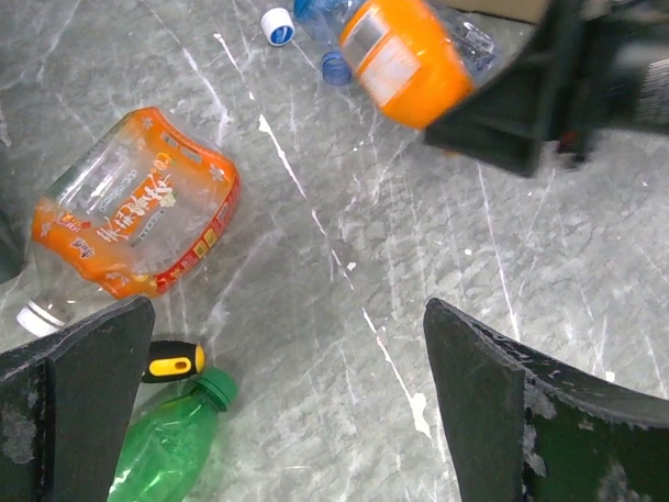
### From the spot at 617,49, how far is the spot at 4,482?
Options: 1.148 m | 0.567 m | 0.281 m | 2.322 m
0.281 m

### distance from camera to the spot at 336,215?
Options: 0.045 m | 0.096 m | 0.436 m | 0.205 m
0.436 m

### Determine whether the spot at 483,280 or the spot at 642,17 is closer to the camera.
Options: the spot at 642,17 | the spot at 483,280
the spot at 642,17

